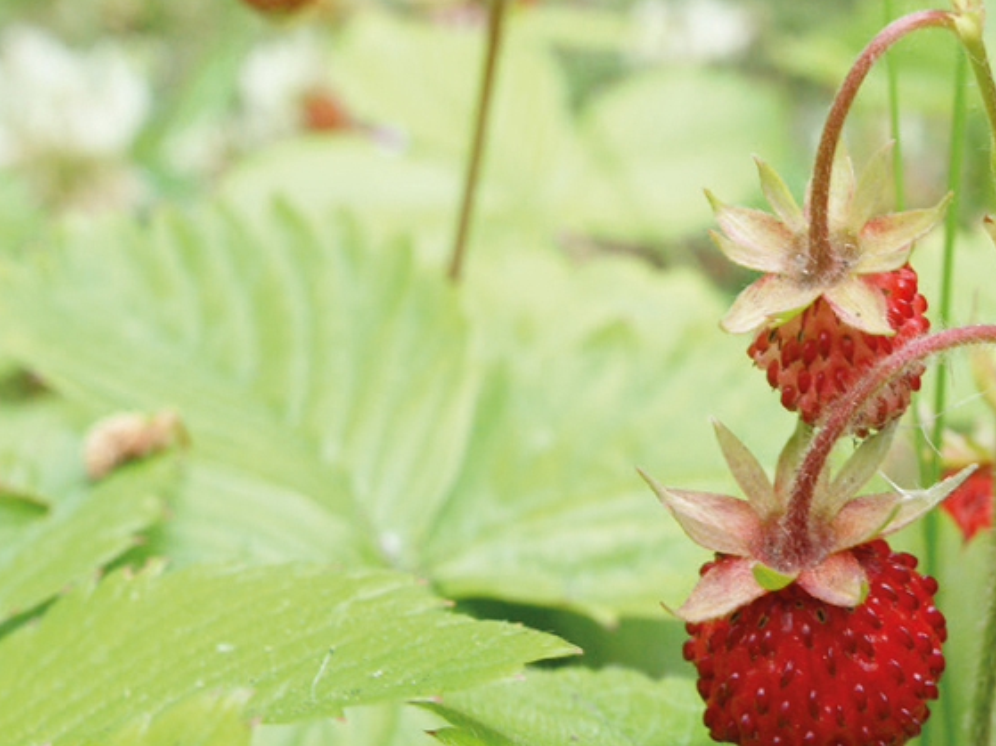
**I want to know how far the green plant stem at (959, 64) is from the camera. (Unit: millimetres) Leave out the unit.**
118

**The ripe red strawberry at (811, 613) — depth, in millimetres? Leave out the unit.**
107

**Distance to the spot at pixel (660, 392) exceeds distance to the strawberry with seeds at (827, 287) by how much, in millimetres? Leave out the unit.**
58

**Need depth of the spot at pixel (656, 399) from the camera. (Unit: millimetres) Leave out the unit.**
167

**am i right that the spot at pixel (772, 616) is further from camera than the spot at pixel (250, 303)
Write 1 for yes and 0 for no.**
0

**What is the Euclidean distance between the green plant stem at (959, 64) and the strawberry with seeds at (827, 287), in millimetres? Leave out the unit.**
18

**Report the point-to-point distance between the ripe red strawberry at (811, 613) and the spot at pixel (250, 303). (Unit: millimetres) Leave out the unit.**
84

